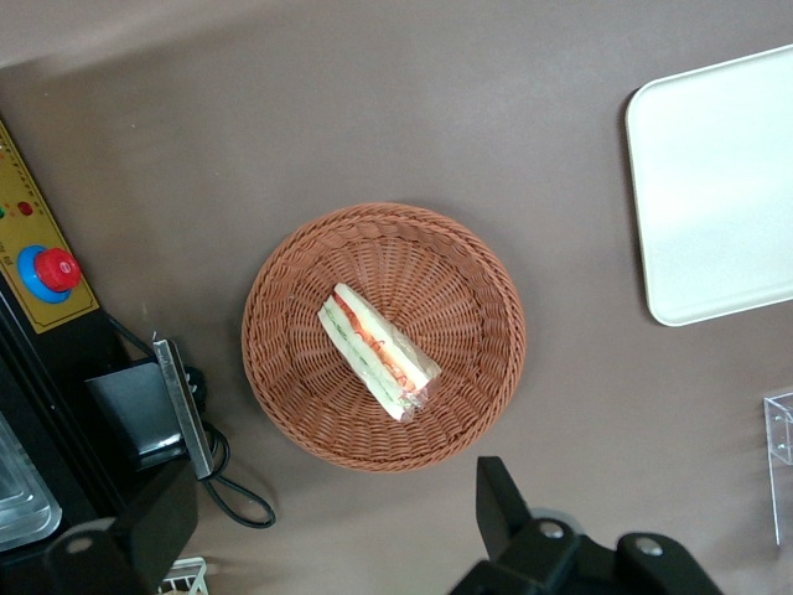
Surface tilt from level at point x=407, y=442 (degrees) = 54°
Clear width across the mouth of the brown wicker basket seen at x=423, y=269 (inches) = 10.7 inches
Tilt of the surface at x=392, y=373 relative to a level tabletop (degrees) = 43°
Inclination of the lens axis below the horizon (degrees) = 76°
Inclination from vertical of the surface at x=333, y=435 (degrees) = 36°
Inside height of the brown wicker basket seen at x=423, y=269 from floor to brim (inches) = 1.7 inches
